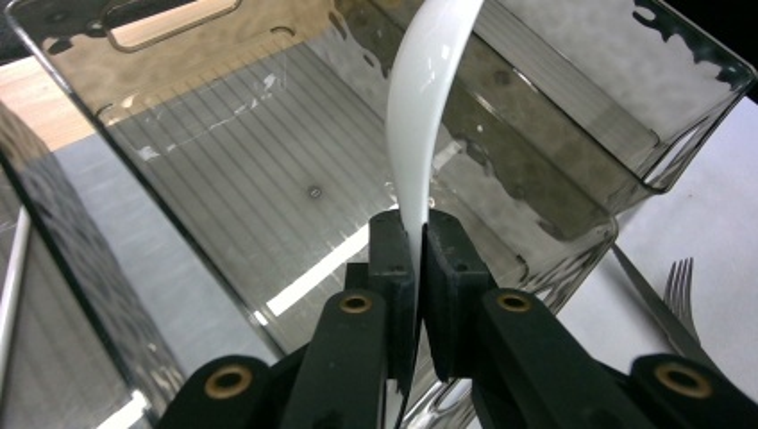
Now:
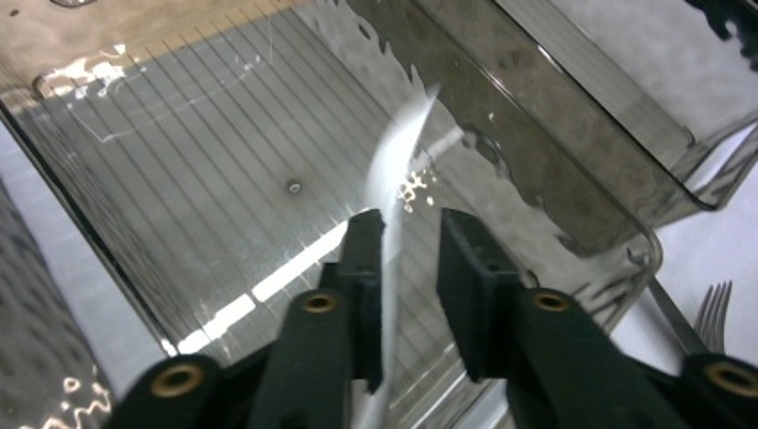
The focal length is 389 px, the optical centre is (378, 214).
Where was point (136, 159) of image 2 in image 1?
[183, 173]
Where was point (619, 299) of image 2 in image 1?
[585, 263]
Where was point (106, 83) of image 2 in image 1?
[154, 111]
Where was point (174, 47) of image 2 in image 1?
[208, 79]
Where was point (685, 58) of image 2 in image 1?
[645, 70]
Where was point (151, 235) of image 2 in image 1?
[198, 234]
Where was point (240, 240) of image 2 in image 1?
[272, 237]
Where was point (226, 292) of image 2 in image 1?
[263, 280]
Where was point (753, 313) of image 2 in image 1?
[716, 288]
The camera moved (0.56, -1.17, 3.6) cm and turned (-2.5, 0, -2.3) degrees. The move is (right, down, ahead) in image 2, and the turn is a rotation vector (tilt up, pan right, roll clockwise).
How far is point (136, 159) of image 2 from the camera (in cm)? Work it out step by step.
In image 1: (183, 173)
Lens distortion: small
Corrected for the turn = (183, 173) rotated by (2.5, 0, 2.3) degrees = (184, 148)
Parallax in x = 184 - 136 = 48 px
Pixels from centre = 184 - 378 = -194 px
Depth = (focal length · move right - pixels from centre · move ahead) / parallax = (389 · 0.56 - (-194) · 3.6) / 48 = (217.84 - (-698.4)) / 48 = 916.24 / 48 = 19.1 cm
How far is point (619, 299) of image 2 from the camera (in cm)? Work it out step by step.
In image 1: (585, 263)
Lens distortion: small
Corrected for the turn = (585, 263) rotated by (2.5, 0, 2.3) degrees = (582, 254)
Parallax in y = 254 - 299 = -45 px
Pixels from centre = 254 - 214 = 40 px
Depth = (focal length · move down - pixels from centre · move ahead) / parallax = (389 · (-1.17) - 40 · 3.6) / (-45) = (-455.13 - 144) / (-45) = -599.13 / (-45) = 13.3 cm
